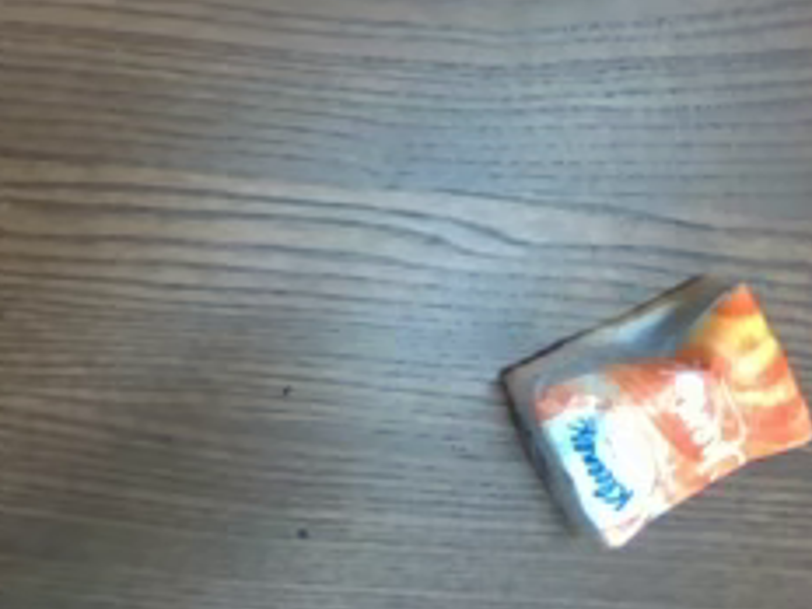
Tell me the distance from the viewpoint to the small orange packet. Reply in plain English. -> By my estimate, the small orange packet is 31.6 centimetres from the camera.
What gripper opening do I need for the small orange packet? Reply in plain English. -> To fit around the small orange packet, the fingers should spread 7.6 centimetres.
